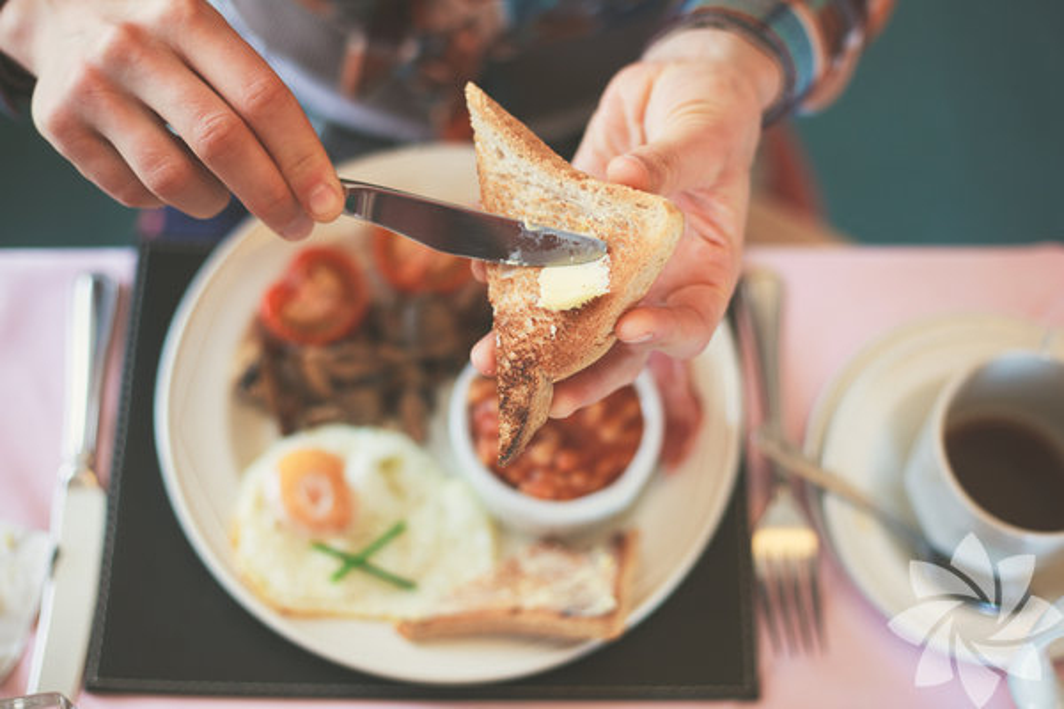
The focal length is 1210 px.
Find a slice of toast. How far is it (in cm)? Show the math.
Pixel: (516, 289)
Edges: (506, 463), (555, 155)
Size in pixels = sqrt((555 - 506)**2 + (463 - 155)**2) = 312 px
True size ~ 11.1 cm
Distance = focal length * true size / size in pixels = 1210 * 11.1 / 312 = 43.0 cm
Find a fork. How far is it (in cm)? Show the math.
Pixel: (782, 511)
Edges: (758, 270), (797, 653)
Size in pixels = sqrt((797 - 758)**2 + (653 - 270)**2) = 385 px
True size ~ 17.3 cm
Distance = focal length * true size / size in pixels = 1210 * 17.3 / 385 = 54.4 cm
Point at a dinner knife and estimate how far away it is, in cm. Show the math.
Pixel: (77, 500)
Edges: (59, 688), (98, 273)
Size in pixels = sqrt((98 - 59)**2 + (688 - 273)**2) = 417 px
True size ~ 18.6 cm
Distance = focal length * true size / size in pixels = 1210 * 18.6 / 417 = 54.0 cm
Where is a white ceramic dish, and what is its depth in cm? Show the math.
Pixel: (245, 433)
Edges: (160, 364), (697, 555)
Size in pixels = sqrt((697 - 160)**2 + (555 - 364)**2) = 570 px
True size ~ 26.4 cm
Distance = focal length * true size / size in pixels = 1210 * 26.4 / 570 = 56.0 cm
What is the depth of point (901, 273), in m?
0.606
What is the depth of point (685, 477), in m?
0.558
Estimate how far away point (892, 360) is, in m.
0.561
